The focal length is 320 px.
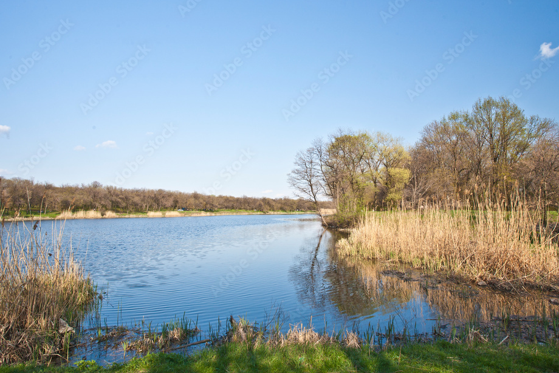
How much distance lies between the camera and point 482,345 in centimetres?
476

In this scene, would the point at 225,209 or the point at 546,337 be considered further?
the point at 225,209

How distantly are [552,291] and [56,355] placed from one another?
11509 mm

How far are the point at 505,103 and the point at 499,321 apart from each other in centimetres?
2501

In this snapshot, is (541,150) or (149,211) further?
(149,211)

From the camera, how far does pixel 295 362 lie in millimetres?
4205

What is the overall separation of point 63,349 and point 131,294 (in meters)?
4.31

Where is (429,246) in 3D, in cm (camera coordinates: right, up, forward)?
(574, -230, 1222)

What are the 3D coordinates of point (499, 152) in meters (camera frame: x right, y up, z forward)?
(18.00, 2.80, 25.99)

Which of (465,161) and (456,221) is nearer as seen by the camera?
(456,221)

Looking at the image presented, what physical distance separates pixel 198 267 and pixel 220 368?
32.4ft

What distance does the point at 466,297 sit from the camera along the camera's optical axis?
27.9 feet

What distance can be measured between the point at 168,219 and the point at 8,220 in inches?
1799

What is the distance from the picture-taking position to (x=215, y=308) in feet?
26.8

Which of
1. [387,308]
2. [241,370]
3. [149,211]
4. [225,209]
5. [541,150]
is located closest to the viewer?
[241,370]

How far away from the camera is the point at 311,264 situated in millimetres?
14370

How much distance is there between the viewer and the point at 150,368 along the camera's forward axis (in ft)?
13.1

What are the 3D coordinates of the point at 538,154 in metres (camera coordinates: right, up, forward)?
(11.54, 1.42, 14.22)

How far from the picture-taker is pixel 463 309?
7.56 m

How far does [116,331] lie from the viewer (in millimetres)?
6009

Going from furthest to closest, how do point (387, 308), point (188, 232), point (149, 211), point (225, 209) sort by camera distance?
point (225, 209) > point (149, 211) > point (188, 232) > point (387, 308)

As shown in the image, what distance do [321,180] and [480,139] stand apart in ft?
47.2

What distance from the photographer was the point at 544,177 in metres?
12.8
